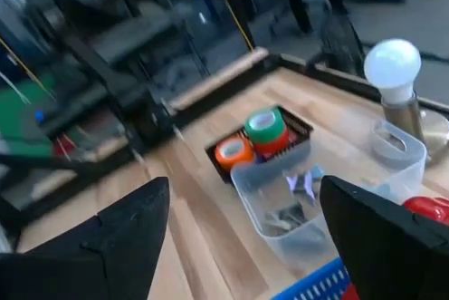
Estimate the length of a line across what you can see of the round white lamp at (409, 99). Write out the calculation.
Physical size ≈ 16.4 cm
Opposite edges: (381, 41), (437, 158)
Size in pixels = √((437 − 381)² + (158 − 41)²) = 130 px
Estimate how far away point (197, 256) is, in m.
0.415
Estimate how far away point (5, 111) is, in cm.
305.1
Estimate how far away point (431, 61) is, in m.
1.848
